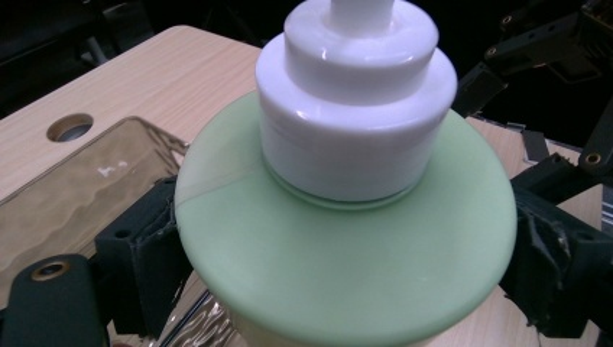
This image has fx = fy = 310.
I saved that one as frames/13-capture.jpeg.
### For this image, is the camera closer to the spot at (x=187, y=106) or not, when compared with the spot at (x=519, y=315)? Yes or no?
No

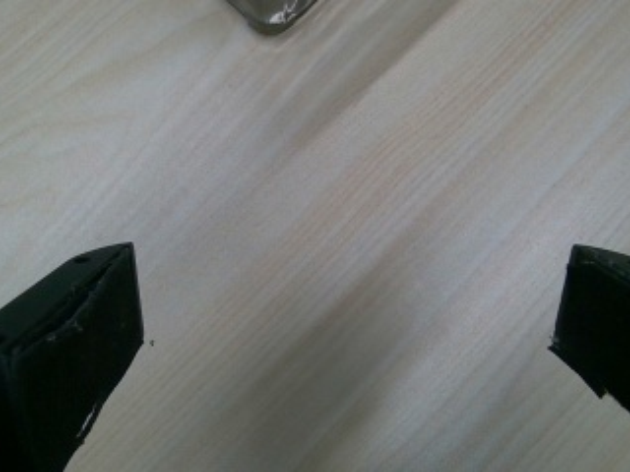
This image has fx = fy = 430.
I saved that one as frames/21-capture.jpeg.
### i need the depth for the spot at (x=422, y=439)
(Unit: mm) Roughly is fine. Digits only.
142

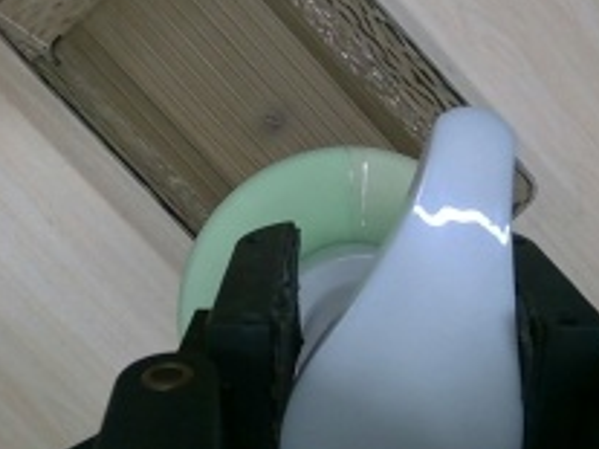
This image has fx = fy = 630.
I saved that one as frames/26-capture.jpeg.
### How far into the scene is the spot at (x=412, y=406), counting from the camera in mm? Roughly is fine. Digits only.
80

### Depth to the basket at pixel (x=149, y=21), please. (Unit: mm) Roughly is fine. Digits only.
397

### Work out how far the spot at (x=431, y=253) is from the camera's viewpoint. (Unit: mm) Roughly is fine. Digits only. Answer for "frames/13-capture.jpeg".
60

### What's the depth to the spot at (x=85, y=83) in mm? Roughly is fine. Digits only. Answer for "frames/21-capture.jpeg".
155

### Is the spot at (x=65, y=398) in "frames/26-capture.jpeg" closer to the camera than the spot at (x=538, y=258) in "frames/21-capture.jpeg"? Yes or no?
No

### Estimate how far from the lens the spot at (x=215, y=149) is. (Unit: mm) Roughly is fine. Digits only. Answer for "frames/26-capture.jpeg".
400

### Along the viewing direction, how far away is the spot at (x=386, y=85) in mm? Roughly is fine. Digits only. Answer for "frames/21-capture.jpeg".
159

